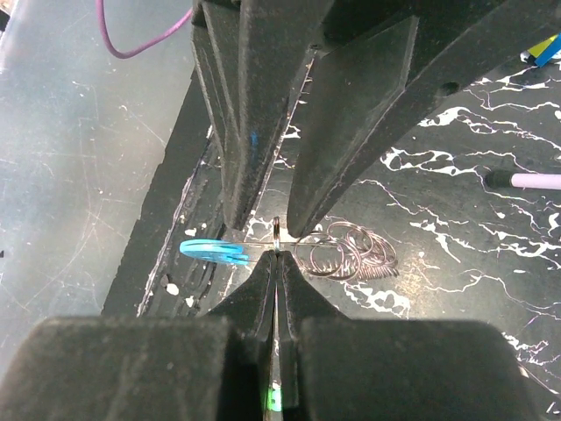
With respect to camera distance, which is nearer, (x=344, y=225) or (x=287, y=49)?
(x=287, y=49)

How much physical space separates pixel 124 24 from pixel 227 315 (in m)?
0.58

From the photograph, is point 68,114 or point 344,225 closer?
point 344,225

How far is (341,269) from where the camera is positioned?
0.39 m

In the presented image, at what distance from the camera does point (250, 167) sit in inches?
4.38

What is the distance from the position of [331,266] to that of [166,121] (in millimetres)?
297

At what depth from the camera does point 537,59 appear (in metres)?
0.36

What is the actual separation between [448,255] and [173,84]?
41.5 centimetres

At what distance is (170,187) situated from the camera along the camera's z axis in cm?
45.8

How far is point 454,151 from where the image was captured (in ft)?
1.24

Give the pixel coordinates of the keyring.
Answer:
(276, 230)

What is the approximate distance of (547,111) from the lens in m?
0.36

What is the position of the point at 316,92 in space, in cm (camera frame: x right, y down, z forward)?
(1.4, -5.0, 14.2)

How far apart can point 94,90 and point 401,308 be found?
52.2 centimetres

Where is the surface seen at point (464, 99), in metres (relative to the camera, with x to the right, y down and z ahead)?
(0.206, -0.129, 0.383)

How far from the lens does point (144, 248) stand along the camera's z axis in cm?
45.5

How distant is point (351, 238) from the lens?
394 mm
